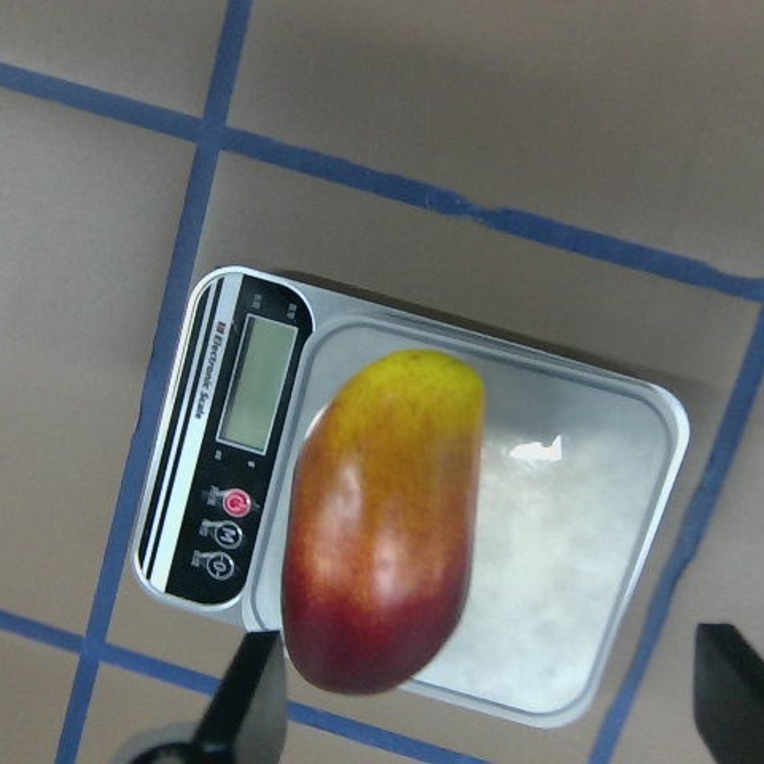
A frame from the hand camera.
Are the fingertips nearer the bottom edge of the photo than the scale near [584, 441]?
Yes.
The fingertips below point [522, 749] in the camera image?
No.
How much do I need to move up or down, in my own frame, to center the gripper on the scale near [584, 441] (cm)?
For the arm to point straight at the scale, its up/down shift in the gripper's own frame is 2.3 centimetres up.
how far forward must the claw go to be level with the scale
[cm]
The along-axis distance from the fingertips to the scale works out to 11.9 centimetres.
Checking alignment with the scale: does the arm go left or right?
The side of the gripper that the scale is on is the right.
